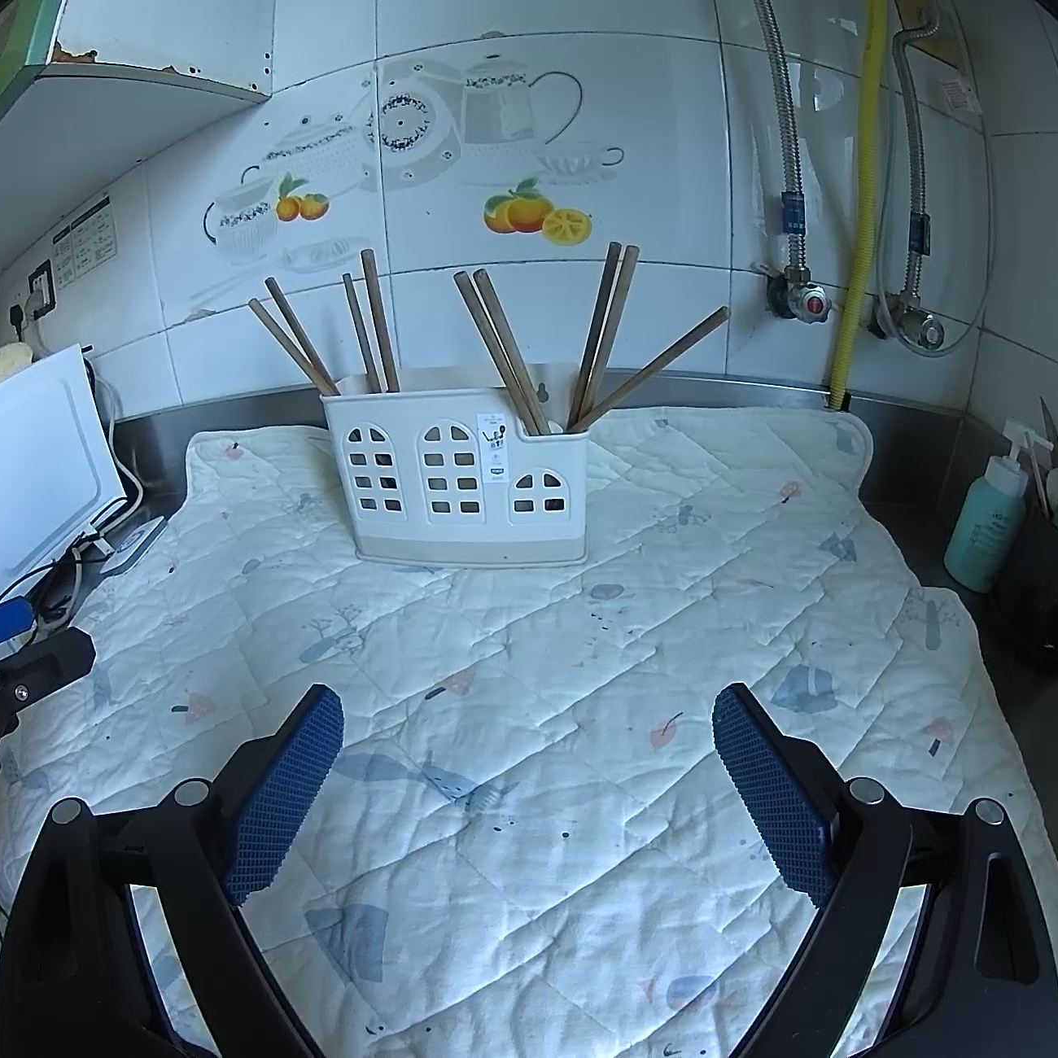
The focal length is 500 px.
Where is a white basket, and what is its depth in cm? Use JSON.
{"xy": [446, 479], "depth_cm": 35.2}
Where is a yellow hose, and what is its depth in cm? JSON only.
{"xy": [862, 200], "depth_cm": 28.7}
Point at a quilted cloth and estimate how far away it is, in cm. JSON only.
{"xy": [527, 857], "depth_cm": 19.8}
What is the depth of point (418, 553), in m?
0.392
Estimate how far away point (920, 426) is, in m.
0.405
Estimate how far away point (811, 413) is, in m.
0.417
